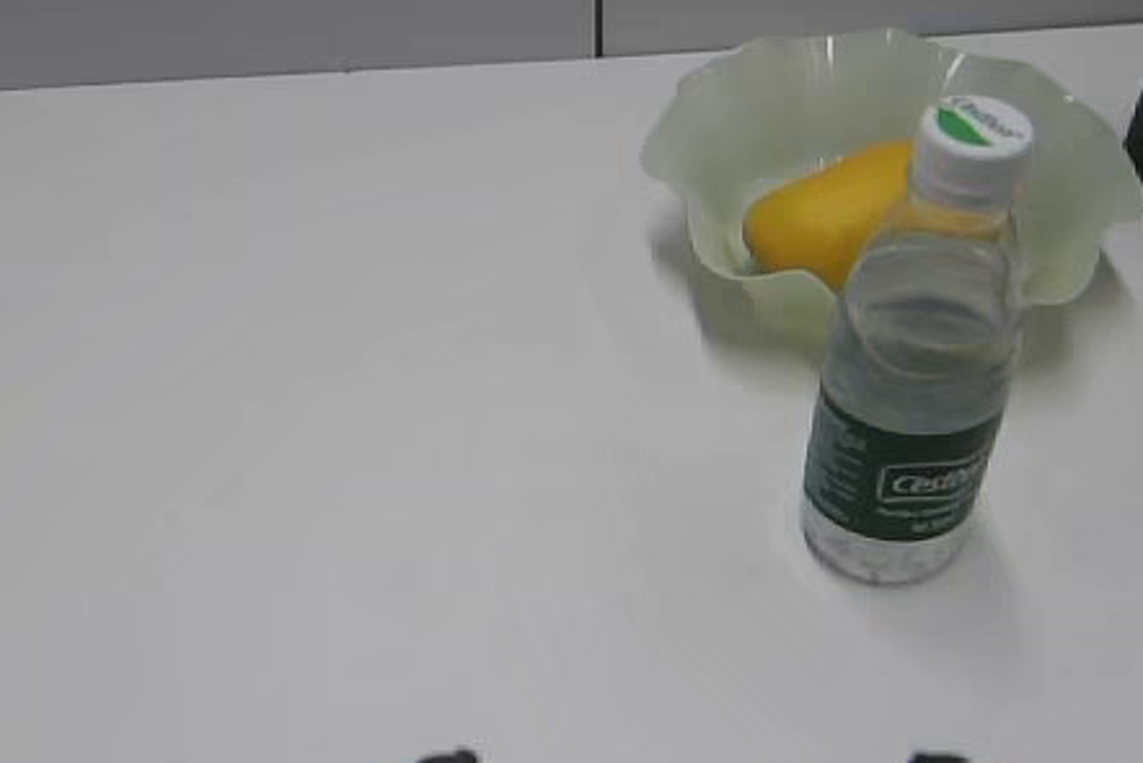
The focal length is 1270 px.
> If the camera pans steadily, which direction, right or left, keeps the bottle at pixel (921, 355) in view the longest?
right
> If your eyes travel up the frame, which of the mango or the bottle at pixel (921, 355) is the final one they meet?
the mango
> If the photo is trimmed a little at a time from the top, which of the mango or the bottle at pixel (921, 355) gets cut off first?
the mango
